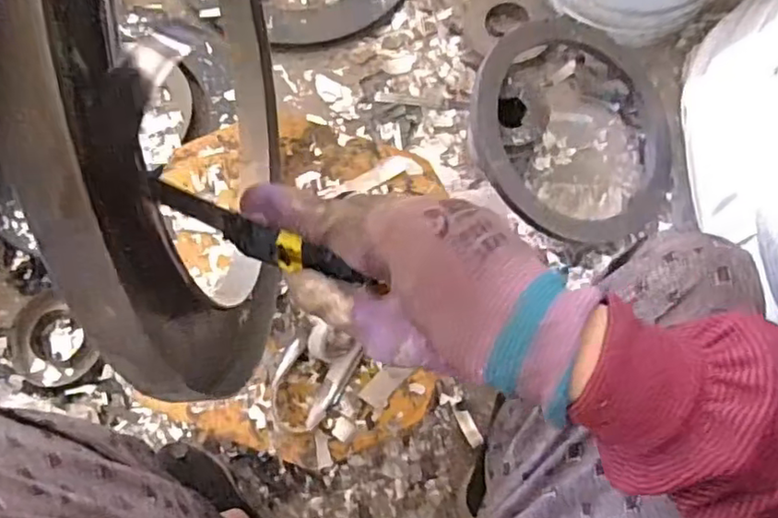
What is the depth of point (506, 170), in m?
0.917
